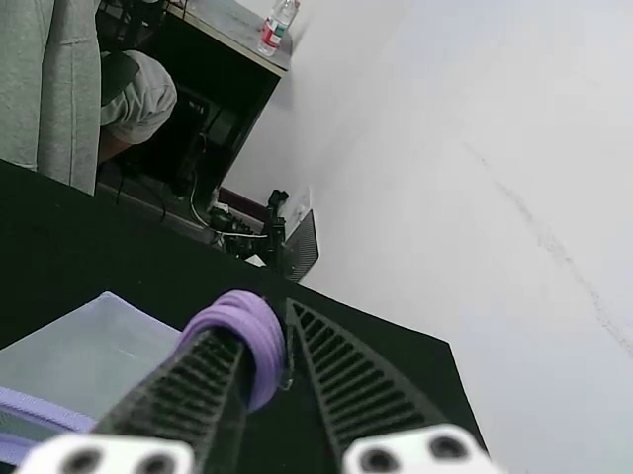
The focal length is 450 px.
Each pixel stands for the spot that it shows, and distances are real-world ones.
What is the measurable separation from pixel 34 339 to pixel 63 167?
0.355m

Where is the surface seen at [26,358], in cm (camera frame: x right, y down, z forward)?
(-22.9, 10.1, 36.1)

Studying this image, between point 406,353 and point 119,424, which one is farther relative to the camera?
point 406,353

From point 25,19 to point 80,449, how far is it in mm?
632

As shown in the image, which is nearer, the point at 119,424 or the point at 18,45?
the point at 119,424

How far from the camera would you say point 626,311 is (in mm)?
487

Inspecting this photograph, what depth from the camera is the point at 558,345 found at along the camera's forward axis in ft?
1.781

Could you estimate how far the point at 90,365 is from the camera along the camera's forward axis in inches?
15.11

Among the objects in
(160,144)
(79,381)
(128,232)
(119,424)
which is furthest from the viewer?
(160,144)

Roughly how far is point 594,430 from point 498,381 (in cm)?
13.5

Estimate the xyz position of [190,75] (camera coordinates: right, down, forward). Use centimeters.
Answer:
(-36.6, -48.0, 136.4)

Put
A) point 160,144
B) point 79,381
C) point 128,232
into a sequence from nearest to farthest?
point 79,381 → point 128,232 → point 160,144

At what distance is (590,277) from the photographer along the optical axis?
0.533m

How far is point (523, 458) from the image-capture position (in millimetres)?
537

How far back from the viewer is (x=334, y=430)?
0.275 feet

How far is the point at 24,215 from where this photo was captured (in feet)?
1.497

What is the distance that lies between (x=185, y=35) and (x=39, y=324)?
1108 millimetres

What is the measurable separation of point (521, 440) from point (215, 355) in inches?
22.44

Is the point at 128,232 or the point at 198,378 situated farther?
the point at 128,232

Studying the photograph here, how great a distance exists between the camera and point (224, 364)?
0.100m

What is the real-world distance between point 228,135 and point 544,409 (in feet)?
4.132

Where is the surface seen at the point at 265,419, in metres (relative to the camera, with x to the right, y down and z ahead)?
(-0.042, 0.174, 0.420)

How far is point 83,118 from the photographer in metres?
0.658
